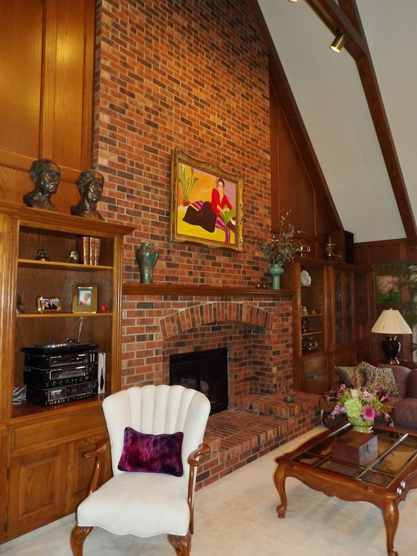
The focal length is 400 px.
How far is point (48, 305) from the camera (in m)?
2.87
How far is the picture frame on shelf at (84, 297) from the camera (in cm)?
306.1
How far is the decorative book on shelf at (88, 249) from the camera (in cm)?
302.2
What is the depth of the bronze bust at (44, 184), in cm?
280.9
